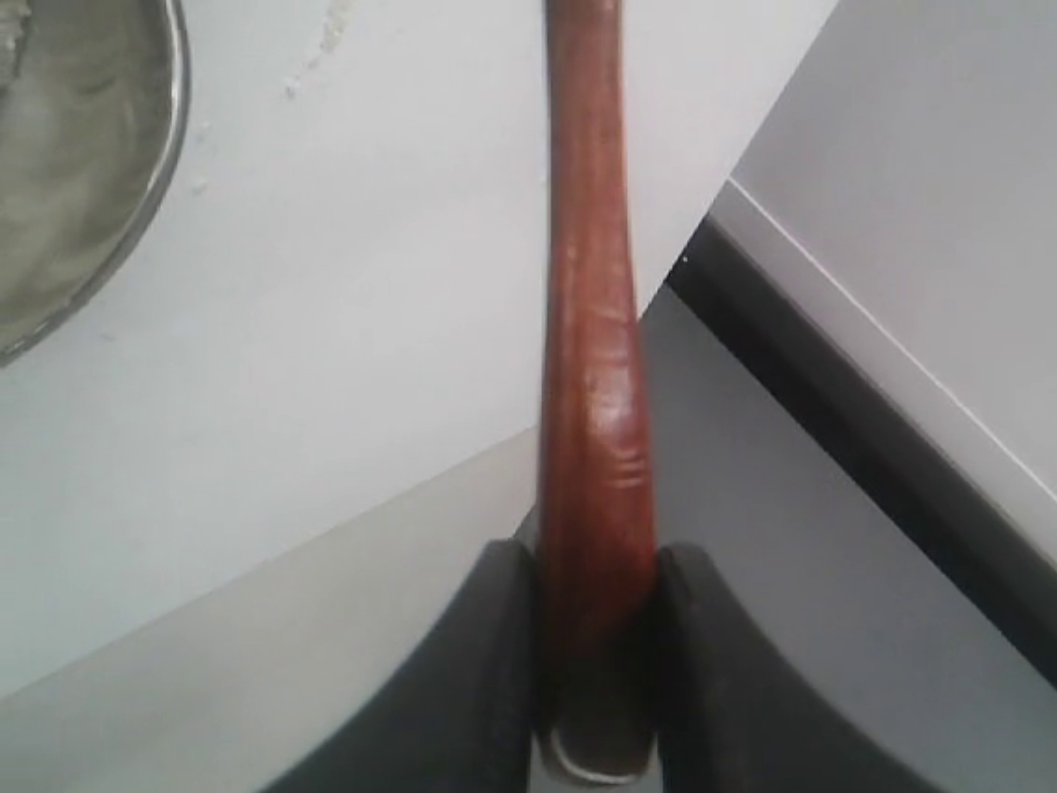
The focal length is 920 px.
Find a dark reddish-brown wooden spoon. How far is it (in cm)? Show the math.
Location: (592, 338)
Opposite edges: (544, 391), (643, 391)
Apparent span = 643 - 544 = 99 px
Real span ≈ 1.3 cm
Depth = focal length · real span / apparent span = 920 · 1.3 / 99 = 12.1 cm
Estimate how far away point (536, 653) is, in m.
0.111
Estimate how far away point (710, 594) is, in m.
0.108
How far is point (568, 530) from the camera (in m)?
0.113
